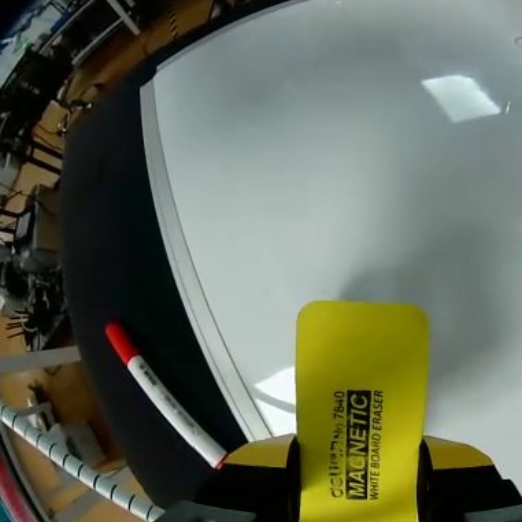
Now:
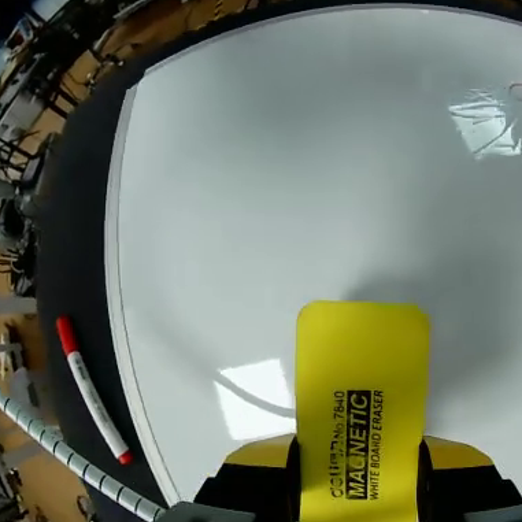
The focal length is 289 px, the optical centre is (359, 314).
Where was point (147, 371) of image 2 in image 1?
[246, 344]
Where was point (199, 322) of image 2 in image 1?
[309, 269]
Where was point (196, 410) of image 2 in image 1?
hidden
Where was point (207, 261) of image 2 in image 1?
[305, 205]
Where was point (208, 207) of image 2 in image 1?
[292, 157]
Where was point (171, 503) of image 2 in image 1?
hidden
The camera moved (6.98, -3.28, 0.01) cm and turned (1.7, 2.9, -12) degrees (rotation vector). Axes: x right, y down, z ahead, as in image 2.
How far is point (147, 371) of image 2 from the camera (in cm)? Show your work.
Same point in image 1: (246, 344)
Lens distortion: too large to triangulate
Depth ≈ 16.1 cm
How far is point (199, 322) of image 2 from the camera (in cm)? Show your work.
Same point in image 1: (309, 269)
Lens distortion: too large to triangulate
Depth ≈ 16.3 cm
